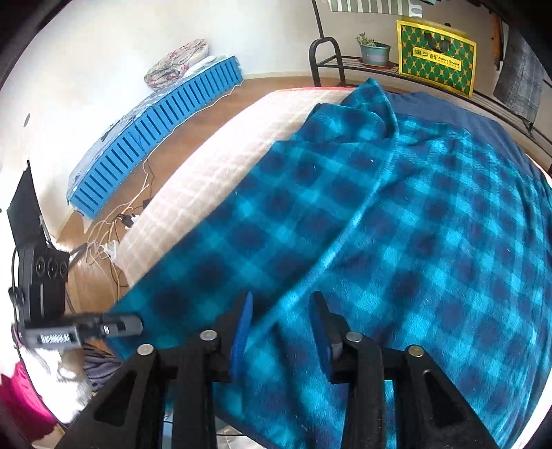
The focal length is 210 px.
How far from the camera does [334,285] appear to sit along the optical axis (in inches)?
7.09

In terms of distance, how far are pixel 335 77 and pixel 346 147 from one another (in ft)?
4.41

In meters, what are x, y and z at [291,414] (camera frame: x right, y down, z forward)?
(0.011, 0.135, 0.125)

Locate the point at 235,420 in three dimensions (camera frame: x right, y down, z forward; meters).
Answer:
(-0.035, 0.150, 0.129)

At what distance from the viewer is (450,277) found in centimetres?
14.9

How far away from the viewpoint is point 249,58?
1.33 m

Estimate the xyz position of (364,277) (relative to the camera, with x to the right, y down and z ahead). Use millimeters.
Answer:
(78, 32, 176)

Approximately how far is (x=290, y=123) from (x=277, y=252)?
287 millimetres

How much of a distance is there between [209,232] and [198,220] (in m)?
0.07

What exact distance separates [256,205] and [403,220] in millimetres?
166

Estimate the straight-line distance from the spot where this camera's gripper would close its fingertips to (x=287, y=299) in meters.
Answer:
0.05

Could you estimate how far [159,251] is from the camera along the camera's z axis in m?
0.30

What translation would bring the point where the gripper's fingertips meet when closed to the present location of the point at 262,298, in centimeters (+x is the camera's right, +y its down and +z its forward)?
(-1.5, 1.5, 5.8)

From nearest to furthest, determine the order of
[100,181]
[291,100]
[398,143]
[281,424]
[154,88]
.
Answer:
[281,424], [398,143], [291,100], [100,181], [154,88]

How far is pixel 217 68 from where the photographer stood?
132.0cm

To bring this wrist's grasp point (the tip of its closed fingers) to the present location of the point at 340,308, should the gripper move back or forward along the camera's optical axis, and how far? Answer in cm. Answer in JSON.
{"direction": "forward", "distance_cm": 3.9}

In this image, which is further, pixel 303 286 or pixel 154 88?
pixel 154 88

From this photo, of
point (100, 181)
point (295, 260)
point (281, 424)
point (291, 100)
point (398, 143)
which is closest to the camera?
point (281, 424)

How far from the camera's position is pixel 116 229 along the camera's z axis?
0.91m

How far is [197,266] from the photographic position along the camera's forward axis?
0.23 m

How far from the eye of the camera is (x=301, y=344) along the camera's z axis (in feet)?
0.52

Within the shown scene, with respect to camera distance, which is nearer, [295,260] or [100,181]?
[295,260]

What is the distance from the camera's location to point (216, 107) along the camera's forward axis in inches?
52.58

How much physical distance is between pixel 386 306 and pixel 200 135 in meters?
1.32

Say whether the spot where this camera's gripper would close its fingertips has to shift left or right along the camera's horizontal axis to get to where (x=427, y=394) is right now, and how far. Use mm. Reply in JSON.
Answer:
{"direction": "right", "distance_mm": 48}

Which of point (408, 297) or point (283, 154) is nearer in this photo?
point (408, 297)

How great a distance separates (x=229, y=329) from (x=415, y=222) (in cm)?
20.0
